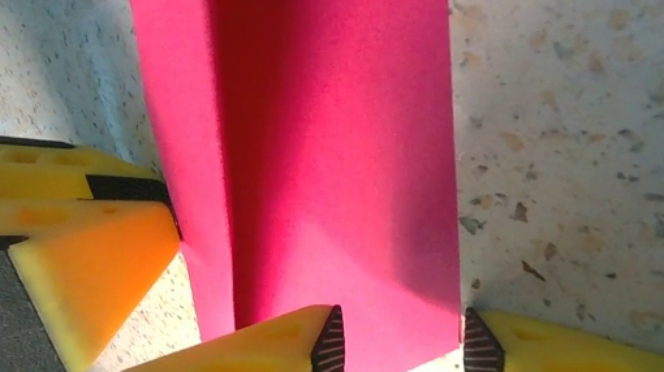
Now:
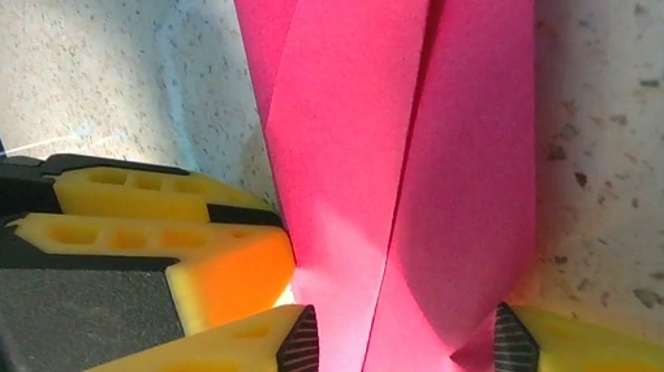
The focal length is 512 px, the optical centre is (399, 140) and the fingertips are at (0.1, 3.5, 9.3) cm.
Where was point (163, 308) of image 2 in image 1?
[9, 290]
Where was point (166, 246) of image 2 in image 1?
[19, 224]
